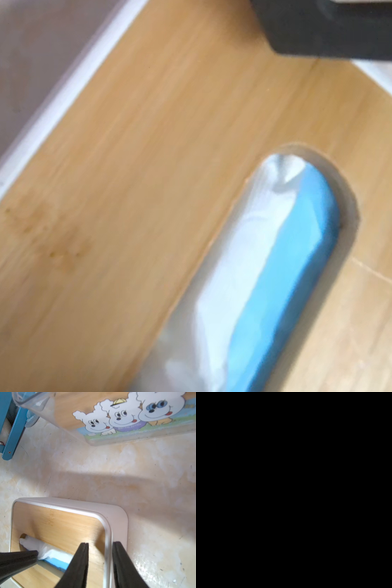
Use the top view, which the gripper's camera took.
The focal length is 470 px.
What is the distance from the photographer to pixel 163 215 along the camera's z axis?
4.01 inches

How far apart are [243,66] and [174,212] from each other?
1.47 inches

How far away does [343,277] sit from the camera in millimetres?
109

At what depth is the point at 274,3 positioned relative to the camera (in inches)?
3.79

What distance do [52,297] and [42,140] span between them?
0.030 meters

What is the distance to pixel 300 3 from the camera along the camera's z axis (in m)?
0.093

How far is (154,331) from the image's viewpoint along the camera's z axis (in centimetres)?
9.7

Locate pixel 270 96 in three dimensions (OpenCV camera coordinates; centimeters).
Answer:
(1.8, -2.3, 11.3)

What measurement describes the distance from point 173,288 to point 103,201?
0.073 ft

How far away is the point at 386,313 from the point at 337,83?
0.053 metres

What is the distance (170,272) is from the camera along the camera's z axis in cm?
10.0

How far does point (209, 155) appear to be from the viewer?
10.7 centimetres

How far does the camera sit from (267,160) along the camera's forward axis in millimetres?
112

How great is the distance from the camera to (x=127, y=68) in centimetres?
10.4

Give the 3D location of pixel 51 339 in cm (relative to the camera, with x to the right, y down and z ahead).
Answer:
(-2.7, 2.5, 9.0)

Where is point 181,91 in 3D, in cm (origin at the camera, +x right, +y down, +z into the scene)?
(-0.3, -2.2, 10.7)
